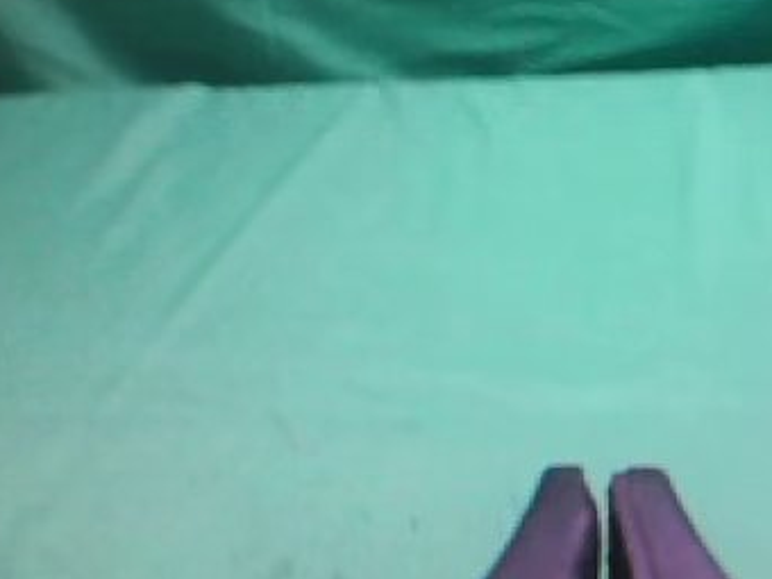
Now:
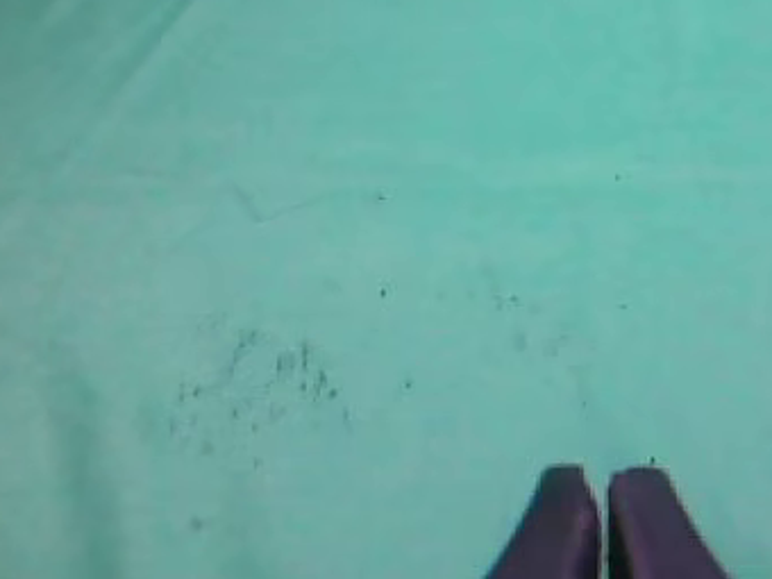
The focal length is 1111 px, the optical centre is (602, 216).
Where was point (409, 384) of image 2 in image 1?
out of view
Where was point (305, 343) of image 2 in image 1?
[337, 577]
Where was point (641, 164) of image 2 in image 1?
[663, 395]
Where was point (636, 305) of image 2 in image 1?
hidden
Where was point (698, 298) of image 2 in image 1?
[720, 533]
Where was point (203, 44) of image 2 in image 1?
[249, 271]
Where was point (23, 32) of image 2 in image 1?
[81, 259]
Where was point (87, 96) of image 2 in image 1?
[138, 322]
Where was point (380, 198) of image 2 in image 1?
[413, 426]
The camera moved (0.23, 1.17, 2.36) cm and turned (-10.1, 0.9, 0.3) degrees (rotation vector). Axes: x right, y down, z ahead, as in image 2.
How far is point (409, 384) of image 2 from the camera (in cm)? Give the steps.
In image 1: out of view, so can't triangulate
Estimated depth: about 32.7 cm
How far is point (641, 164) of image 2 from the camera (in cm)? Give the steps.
In image 1: (663, 395)
Lens distortion: small
Corrected for the turn = (663, 395) rotated by (10.1, -0.9, -0.3) degrees = (645, 197)
Parallax in y = 197 - 164 = 33 px
Pixels from centre = 197 - 216 = -19 px
Depth = (focal length * move down - pixels from centre * move ahead) / parallax = (1111 * 1.17 - (-19) * 2.36) / 33 = (1299.87 - (-44.84)) / 33 = 1344.71 / 33 = 40.7 cm
